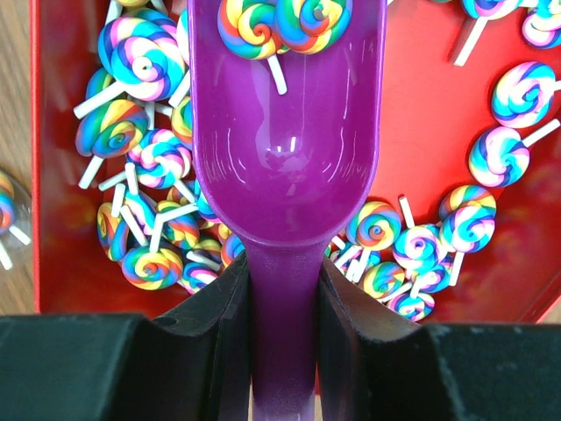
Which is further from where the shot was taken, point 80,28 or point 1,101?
point 1,101

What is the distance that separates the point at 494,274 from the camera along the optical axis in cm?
15.9

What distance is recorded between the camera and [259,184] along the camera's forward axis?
0.123m

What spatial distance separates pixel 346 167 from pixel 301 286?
0.043 m

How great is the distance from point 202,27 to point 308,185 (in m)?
0.059

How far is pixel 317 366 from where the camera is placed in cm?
11.0

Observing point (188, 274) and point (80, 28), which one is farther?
point (188, 274)

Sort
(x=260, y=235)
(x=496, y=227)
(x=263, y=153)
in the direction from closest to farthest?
(x=260, y=235), (x=263, y=153), (x=496, y=227)

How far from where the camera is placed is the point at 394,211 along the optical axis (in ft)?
0.549

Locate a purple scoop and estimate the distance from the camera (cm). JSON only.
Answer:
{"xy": [285, 132], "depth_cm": 12.8}

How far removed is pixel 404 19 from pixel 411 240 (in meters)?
0.099

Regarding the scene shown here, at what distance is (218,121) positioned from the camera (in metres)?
0.114

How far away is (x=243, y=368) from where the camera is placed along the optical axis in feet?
0.322

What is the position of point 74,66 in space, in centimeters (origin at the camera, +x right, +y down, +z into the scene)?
(-6.9, -4.8, 11.0)

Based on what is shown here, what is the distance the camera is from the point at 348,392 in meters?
0.061

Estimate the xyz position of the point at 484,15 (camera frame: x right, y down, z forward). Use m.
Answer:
(0.072, -0.074, 0.125)

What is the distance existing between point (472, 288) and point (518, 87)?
3.69 inches

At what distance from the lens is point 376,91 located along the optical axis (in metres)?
0.102

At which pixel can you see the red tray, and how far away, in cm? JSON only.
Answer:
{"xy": [429, 132], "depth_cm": 15.3}
